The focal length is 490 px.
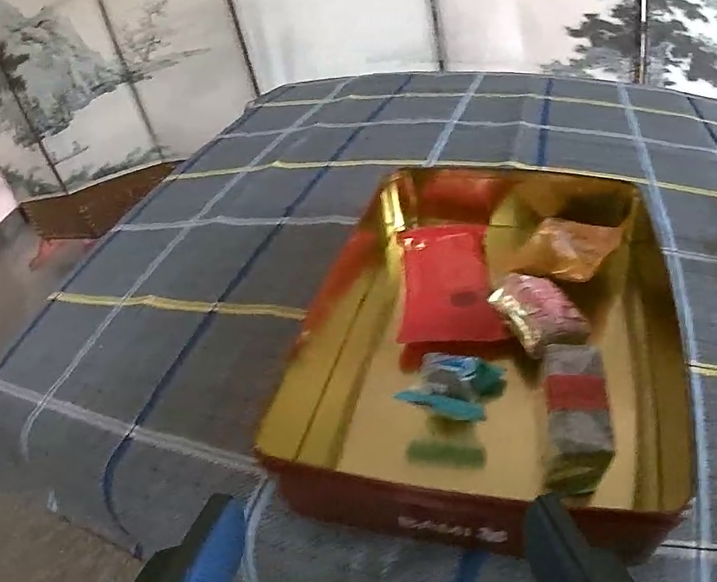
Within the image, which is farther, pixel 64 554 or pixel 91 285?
pixel 64 554

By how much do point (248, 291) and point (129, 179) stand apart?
5.187 ft

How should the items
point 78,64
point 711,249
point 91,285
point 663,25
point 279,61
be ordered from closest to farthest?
point 711,249 < point 91,285 < point 663,25 < point 279,61 < point 78,64

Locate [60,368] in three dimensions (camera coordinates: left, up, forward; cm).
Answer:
(23.7, -5.1, 33.3)

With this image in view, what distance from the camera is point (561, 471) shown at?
17.5 cm

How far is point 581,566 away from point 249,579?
18.5 centimetres

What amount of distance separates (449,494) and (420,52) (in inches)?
47.34

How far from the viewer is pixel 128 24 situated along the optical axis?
1.235 meters

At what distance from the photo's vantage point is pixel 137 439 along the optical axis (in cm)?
26.3

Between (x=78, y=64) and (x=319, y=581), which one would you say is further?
(x=78, y=64)

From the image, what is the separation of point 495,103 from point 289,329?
1.391 ft

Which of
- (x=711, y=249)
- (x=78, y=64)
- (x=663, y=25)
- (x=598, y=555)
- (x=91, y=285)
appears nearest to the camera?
(x=598, y=555)

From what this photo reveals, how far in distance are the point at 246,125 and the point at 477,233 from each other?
0.466m

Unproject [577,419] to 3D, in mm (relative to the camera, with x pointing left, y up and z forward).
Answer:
(-88, -49, 177)

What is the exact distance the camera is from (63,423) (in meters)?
0.285

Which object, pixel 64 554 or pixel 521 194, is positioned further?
pixel 64 554

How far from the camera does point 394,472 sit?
0.218 meters

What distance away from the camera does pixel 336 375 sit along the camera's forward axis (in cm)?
26.7

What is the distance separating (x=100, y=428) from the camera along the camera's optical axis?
27.6 cm

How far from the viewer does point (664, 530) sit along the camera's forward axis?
13.2 cm

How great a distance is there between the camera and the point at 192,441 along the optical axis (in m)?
0.253

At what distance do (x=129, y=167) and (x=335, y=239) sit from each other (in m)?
1.562

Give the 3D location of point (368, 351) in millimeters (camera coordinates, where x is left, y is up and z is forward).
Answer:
(-6, -35, 280)
